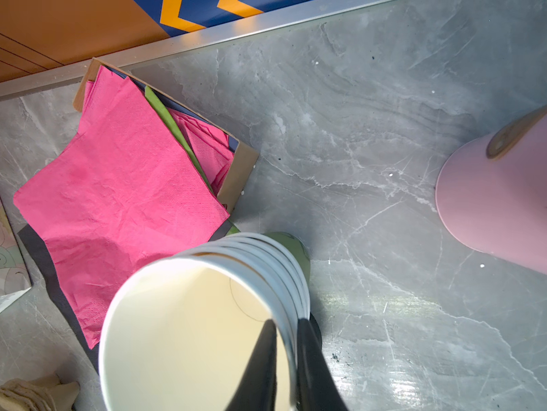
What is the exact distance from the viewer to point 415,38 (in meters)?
0.224

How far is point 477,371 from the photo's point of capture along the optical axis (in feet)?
0.710

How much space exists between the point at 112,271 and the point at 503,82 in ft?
1.444

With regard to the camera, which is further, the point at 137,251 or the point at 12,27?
the point at 12,27

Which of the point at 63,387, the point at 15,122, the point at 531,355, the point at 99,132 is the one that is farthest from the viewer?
the point at 15,122

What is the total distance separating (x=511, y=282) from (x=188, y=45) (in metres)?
0.445

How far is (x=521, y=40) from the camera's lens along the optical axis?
7.82 inches

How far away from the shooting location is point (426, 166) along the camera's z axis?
8.83 inches

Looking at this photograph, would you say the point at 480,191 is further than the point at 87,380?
No

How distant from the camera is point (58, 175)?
0.289m

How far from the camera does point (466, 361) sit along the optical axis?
219 millimetres

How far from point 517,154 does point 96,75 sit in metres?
0.391

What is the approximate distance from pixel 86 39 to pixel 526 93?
0.528m

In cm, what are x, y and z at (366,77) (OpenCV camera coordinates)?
(10.0, -12.8, 23.8)

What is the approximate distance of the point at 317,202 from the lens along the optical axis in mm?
255

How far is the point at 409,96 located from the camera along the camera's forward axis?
22.7cm

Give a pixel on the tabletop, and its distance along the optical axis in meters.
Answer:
(402,355), 0.235 meters

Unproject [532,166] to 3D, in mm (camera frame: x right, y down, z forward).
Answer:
(130, -18, 108)
